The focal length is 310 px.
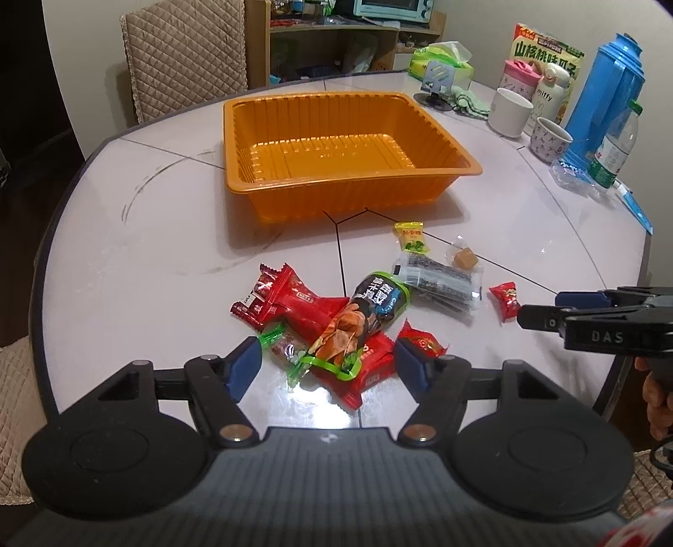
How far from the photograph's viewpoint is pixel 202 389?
0.248ft

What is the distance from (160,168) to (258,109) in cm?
16.1

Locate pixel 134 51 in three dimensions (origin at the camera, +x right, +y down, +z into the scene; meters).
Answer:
(-0.641, -0.708, 0.700)

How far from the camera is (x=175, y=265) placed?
289 millimetres

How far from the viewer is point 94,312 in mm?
245

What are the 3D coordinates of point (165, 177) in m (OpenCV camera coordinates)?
(-0.220, -0.119, 0.370)

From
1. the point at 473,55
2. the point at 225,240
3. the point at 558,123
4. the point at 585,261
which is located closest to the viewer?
the point at 225,240

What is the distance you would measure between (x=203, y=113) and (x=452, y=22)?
1.316 metres

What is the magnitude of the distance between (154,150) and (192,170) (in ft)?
0.348

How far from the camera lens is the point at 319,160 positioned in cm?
40.5

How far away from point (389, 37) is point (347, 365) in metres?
1.384

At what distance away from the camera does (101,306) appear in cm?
25.1

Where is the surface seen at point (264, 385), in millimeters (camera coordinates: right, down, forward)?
(-51, 93, 229)

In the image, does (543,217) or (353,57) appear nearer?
(543,217)

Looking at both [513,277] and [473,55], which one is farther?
[473,55]

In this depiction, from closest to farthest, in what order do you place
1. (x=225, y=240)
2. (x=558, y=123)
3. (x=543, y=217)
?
1. (x=225, y=240)
2. (x=543, y=217)
3. (x=558, y=123)

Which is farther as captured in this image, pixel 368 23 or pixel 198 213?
pixel 368 23

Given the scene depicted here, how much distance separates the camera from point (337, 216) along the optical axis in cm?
34.6

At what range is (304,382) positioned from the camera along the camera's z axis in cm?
23.4

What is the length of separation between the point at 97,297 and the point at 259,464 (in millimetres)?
303

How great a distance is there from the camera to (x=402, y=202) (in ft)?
1.187

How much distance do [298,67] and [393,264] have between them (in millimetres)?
1337

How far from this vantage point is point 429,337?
0.243 meters
